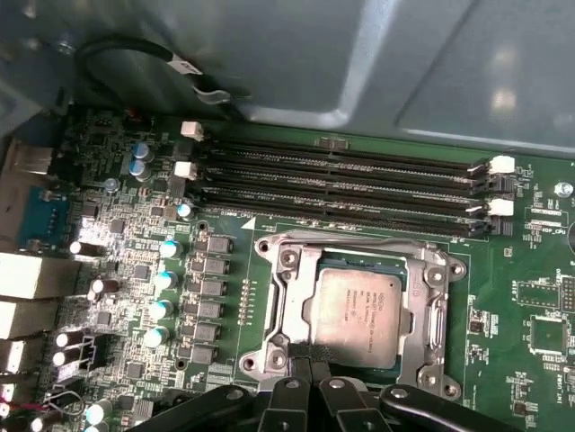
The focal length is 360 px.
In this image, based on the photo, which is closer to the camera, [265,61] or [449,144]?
[265,61]

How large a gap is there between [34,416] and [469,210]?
223mm

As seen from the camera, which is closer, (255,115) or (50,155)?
(50,155)

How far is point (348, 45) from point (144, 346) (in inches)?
6.23

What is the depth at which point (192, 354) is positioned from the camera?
16.2cm

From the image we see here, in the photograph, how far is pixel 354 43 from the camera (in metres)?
0.123

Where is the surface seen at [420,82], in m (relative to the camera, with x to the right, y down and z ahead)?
(0.051, -0.053, 0.135)

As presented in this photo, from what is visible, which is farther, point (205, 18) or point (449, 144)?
point (449, 144)

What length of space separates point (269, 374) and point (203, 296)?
0.048 metres

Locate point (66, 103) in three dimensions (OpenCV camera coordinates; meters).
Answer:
(-0.095, -0.051, 0.151)

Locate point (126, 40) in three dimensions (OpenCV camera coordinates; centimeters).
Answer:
(-5.9, -6.7, 13.0)

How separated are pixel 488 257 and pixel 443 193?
38 mm

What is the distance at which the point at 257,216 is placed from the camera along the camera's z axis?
0.584ft

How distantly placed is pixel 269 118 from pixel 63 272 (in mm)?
124

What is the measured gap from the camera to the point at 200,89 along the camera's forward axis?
164 millimetres

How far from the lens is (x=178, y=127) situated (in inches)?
7.35

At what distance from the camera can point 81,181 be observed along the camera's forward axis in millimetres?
182

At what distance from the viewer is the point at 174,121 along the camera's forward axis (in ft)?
0.614

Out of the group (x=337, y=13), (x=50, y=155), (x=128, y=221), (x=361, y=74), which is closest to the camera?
(x=337, y=13)

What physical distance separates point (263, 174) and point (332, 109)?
1.83 inches

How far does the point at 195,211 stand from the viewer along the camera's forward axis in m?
0.179

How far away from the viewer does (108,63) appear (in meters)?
0.145

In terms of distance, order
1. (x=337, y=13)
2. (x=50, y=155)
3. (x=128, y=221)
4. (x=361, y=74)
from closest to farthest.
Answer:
(x=337, y=13) < (x=361, y=74) < (x=50, y=155) < (x=128, y=221)
